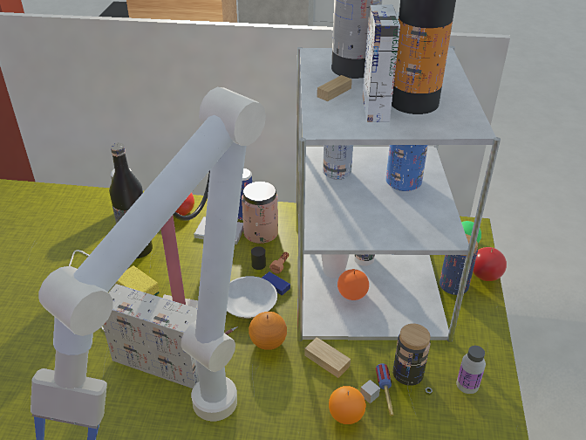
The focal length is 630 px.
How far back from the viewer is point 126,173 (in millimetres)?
1434

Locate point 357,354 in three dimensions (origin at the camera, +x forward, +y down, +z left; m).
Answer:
(1.329, 0.281, -0.133)

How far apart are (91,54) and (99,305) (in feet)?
4.09

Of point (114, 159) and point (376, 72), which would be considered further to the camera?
point (114, 159)

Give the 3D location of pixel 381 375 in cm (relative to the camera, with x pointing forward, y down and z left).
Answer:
(125.8, 30.7, -17.4)

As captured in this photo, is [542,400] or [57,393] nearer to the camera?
[57,393]

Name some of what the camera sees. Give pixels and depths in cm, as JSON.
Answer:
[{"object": "bowl", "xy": [250, 297], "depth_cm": 145.2}, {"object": "box", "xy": [151, 334], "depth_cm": 119.9}, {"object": "screwdriver", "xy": [384, 383], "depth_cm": 124.6}, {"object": "block", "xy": [327, 357], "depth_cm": 129.4}]

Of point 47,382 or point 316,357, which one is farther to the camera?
point 316,357

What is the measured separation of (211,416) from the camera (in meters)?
1.19

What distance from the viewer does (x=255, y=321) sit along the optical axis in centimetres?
130.9

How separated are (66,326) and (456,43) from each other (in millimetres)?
1300

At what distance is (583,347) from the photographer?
2.19m

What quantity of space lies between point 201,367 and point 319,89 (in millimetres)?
545

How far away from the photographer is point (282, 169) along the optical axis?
2026mm

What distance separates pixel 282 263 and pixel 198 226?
262mm

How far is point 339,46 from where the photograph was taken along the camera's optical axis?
1200mm

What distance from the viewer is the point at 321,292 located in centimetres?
145.4

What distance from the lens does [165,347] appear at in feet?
3.96
